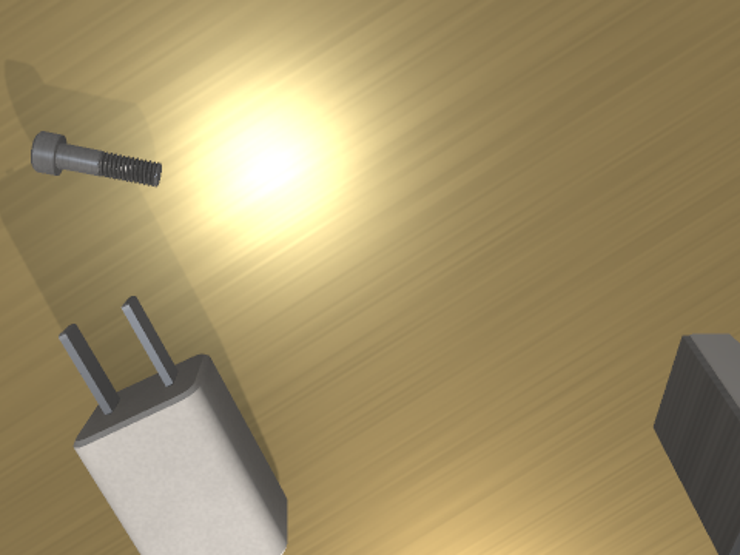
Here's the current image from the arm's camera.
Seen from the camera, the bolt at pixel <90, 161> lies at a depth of 12 centimetres.
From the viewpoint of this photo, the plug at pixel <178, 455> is 12 centimetres away.
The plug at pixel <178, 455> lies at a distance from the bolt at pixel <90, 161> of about 6 centimetres.
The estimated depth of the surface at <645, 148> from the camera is 14 centimetres.
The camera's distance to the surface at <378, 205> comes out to 14 centimetres.
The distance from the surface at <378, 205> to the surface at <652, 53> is 6 centimetres.
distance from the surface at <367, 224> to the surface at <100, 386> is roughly 6 centimetres
